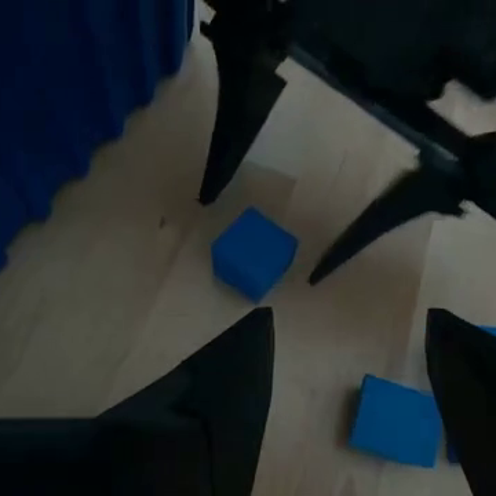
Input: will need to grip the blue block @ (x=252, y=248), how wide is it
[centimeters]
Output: 3.5 centimeters
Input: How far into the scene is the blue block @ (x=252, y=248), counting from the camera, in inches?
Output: 8.4 inches
